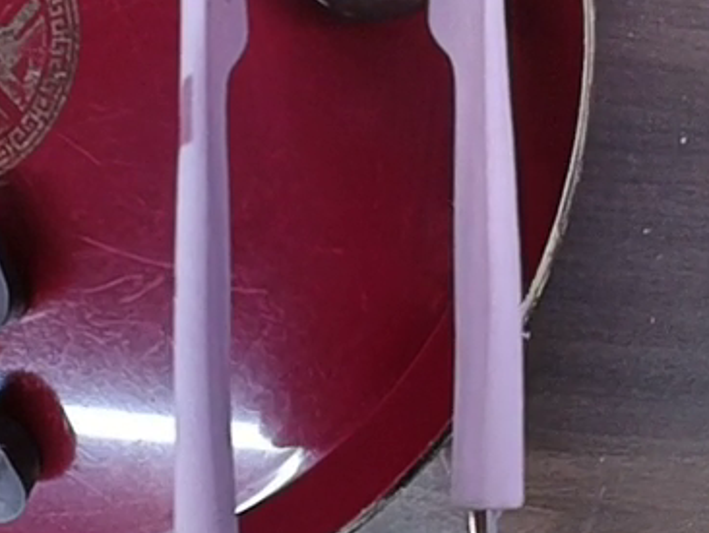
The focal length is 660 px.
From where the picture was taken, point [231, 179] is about 0.15 m away.
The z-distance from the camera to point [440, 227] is 0.15 m.
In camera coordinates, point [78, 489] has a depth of 0.16 m.
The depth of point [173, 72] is 0.15 m.
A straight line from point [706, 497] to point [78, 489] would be 0.17 m long.
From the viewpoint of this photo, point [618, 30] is 0.15 m away.
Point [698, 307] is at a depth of 0.15 m.
